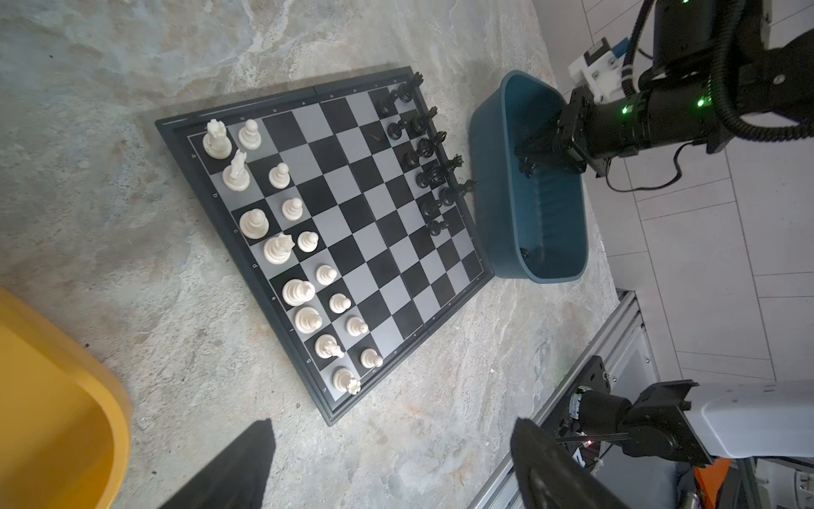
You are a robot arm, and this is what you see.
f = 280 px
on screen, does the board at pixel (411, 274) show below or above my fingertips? Above
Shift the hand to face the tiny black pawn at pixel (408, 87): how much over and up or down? 21 millimeters right, 116 millimeters up
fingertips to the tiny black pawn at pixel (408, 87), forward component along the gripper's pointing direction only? 293 millimeters
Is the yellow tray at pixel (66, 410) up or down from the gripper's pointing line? Down
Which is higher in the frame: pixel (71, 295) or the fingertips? Pixel (71, 295)
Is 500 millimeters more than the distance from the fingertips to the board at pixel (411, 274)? Yep
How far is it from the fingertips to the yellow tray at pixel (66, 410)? 213 millimeters
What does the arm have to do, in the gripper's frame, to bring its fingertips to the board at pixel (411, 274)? 23 millimeters right, 48 millimeters down, 202 millimeters forward
